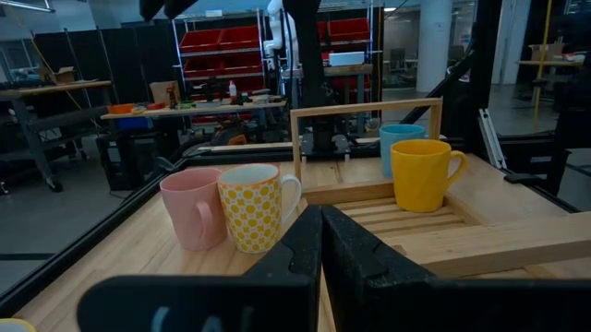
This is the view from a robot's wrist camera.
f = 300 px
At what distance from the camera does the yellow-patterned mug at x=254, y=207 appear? 378 millimeters
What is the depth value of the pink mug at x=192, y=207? 394 millimeters
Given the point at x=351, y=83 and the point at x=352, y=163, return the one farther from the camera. the point at x=351, y=83
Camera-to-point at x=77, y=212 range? 2776 millimeters
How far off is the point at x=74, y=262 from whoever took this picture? 422 millimeters
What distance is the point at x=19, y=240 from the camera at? 2364 millimeters
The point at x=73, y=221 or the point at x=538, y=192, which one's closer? the point at x=538, y=192
